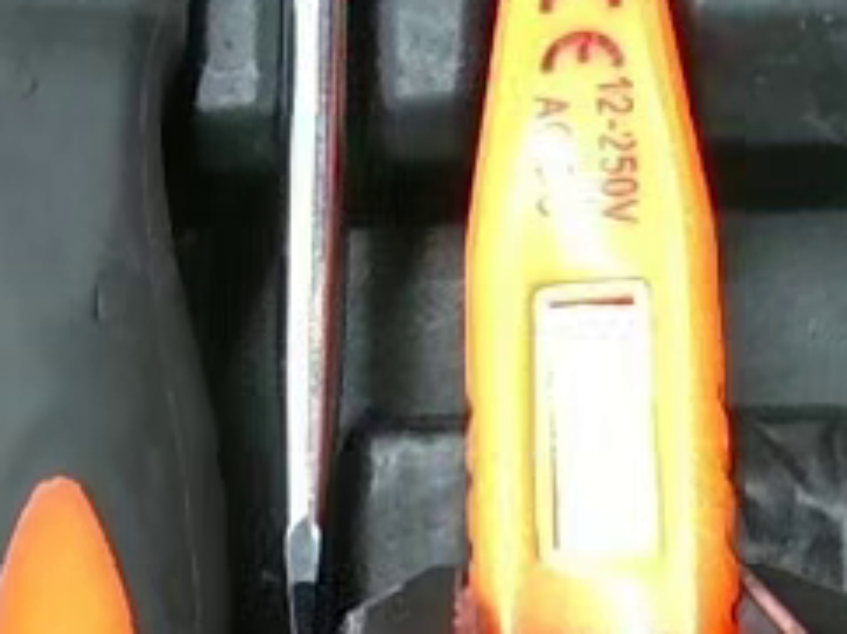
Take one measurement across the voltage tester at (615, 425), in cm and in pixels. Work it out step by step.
Actual size ≈ 1.8 cm
Edges: (466, 432), (725, 420)
Apparent size = sqrt((725 - 466)^2 + (432 - 420)^2) = 259 px
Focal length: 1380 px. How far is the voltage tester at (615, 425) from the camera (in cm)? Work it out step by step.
Depth = focal length * actual size / apparent size = 1380 * 1.8 / 259 = 9.6 cm
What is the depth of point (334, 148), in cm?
10.7
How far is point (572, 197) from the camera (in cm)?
9.7
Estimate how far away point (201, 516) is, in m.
0.100
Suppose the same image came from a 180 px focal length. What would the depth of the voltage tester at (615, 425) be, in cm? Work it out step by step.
Depth = focal length * actual size / apparent size = 180 * 1.8 / 259 = 1.3 cm
